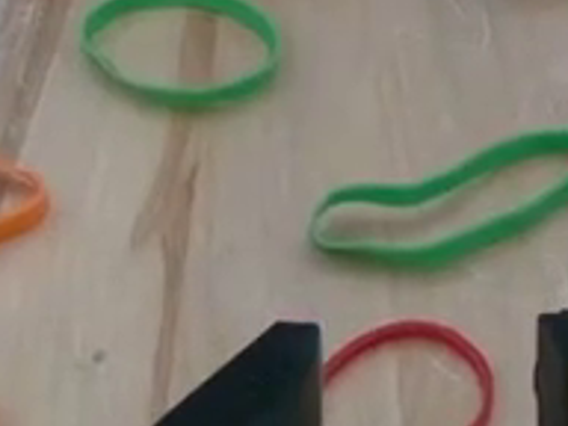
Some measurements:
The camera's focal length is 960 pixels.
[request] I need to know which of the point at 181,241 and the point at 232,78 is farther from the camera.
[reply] the point at 232,78
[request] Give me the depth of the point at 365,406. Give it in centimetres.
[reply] 19.4cm
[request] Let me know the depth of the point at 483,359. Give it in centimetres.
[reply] 19.8cm
